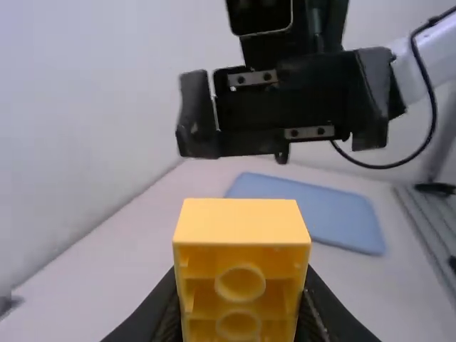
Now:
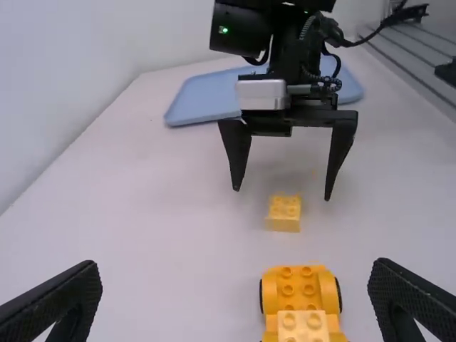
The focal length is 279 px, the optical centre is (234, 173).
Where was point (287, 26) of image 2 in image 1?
moved
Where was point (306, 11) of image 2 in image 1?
moved
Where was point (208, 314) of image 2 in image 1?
out of view
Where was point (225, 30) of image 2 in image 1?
moved
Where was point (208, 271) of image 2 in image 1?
out of view
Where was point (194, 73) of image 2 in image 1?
[248, 168]
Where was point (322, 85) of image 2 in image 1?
moved
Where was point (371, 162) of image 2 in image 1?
[378, 325]
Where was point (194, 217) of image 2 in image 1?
hidden
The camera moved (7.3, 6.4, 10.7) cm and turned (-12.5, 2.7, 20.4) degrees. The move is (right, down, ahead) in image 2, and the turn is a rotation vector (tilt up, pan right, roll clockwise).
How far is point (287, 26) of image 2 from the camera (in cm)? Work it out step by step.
Same point in image 1: it moved, so can't triangulate
Estimated depth: about 25.4 cm
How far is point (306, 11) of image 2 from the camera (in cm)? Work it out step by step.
Same point in image 1: it moved, so can't triangulate
Estimated depth: about 25.3 cm
